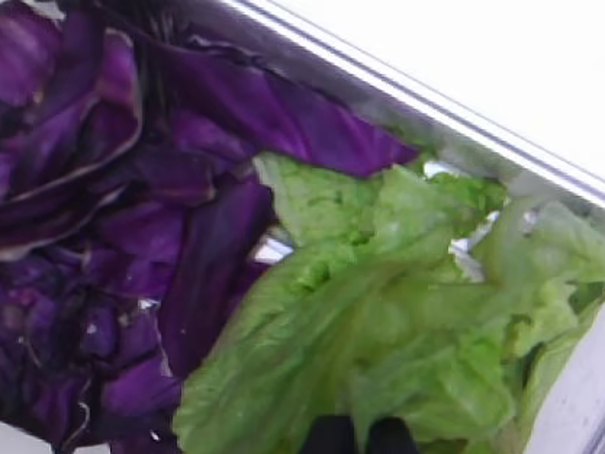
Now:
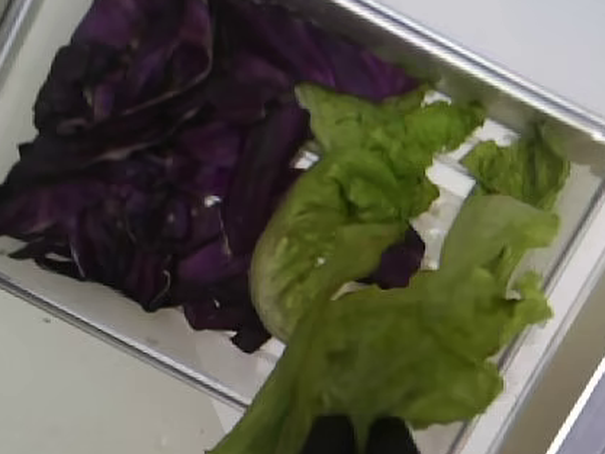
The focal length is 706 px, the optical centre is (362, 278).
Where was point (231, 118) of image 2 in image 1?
[169, 198]
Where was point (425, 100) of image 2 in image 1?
[425, 173]
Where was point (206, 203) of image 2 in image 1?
[141, 306]
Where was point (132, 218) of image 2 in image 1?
[36, 333]
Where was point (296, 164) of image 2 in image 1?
[259, 255]
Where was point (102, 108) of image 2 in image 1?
out of view
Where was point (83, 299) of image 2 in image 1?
out of view
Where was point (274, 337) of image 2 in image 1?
out of view
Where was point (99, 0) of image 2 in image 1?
out of view
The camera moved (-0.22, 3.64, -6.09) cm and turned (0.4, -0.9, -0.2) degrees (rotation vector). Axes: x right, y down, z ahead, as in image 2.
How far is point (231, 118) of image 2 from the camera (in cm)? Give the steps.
Match in image 1: (169, 198)
Lens distortion: small
With the camera's turn undone = (169, 198) rotated by (-0.4, 0.9, 0.2) degrees = (181, 203)
Disparity in y = 203 − 118 = 85 px
Pixels from centre = 203 − 278 = -75 px
Depth = (focal length × move down − pixels from centre × move ahead) ÷ disparity = (706 × 3.64 − (-75) × (-6.09)) ÷ 85 = (2569.84 − 456.75) ÷ 85 = 2113.09 ÷ 85 = 24.9 cm
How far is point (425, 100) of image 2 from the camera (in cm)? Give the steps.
Match in image 1: (425, 173)
Lens distortion: small
With the camera's turn undone = (425, 173) rotated by (-0.4, 0.9, 0.2) degrees = (436, 178)
Disparity in y = 178 − 100 = 78 px
Pixels from centre = 178 − 278 = -100 px
Depth = (focal length × move down − pixels from centre × move ahead) ÷ disparity = (706 × 3.64 − (-100) × (-6.09)) ÷ 78 = (2569.84 − 609) ÷ 78 = 1960.84 ÷ 78 = 25.1 cm
